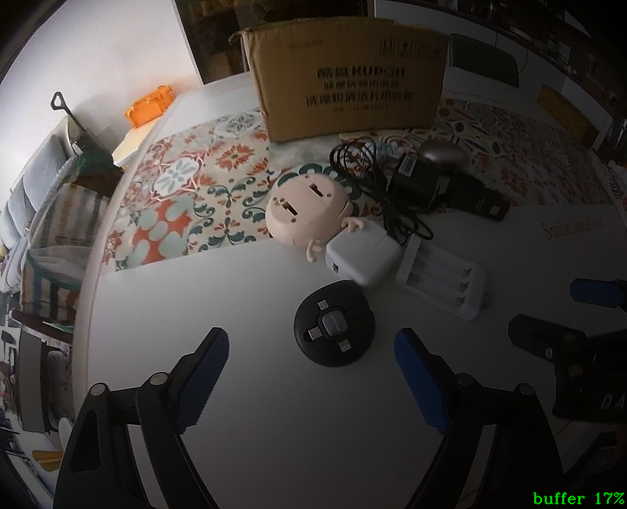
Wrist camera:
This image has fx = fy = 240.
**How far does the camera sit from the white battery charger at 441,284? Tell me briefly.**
I'd estimate 17.5 cm.

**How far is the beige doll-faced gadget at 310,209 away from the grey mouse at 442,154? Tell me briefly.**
About 16.8 cm, straight-line.

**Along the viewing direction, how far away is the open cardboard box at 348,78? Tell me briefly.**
That's 19.9 cm.

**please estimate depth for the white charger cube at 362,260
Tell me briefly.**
Close to 16.3 cm.

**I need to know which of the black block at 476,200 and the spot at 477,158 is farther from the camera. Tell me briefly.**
That would be the spot at 477,158.

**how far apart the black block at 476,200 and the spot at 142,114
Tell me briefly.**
163.8 cm or so.

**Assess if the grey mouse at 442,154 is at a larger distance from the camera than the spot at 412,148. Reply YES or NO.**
NO

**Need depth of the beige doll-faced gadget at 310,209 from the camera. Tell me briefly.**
Looks like 17.6 cm.

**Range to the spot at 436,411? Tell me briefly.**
About 6.2 cm from the camera.

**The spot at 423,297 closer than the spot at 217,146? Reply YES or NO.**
YES

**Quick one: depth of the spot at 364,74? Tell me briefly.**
The spot at 364,74 sits about 19.5 cm away.

